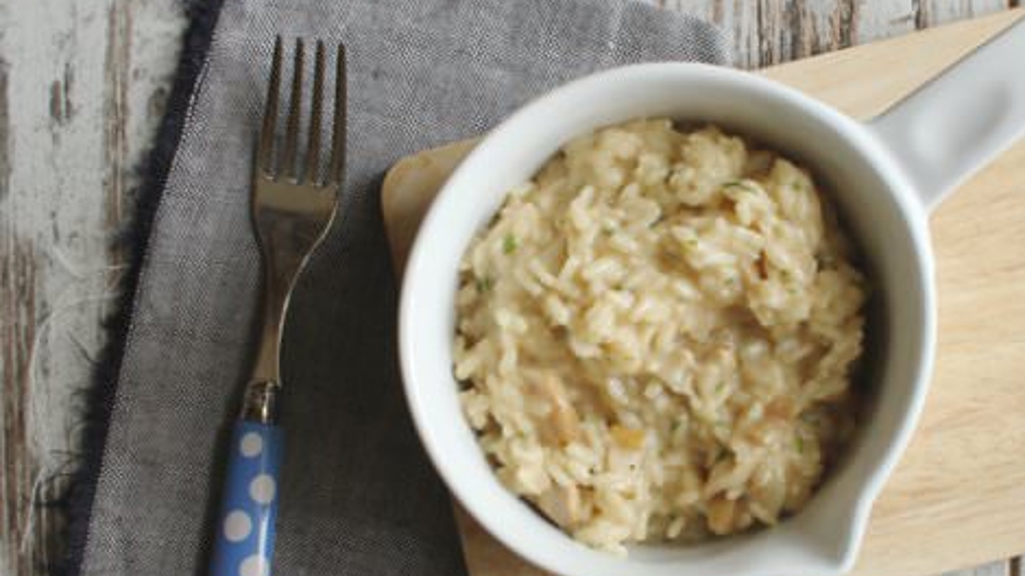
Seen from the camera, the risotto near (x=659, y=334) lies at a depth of 60 centimetres.
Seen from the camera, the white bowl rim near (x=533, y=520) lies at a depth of 61 centimetres.
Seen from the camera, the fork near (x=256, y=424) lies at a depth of 67 centimetres.
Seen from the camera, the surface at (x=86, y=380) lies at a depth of 69 centimetres.
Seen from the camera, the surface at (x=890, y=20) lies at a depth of 70 centimetres.
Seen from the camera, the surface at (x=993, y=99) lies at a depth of 58 centimetres.
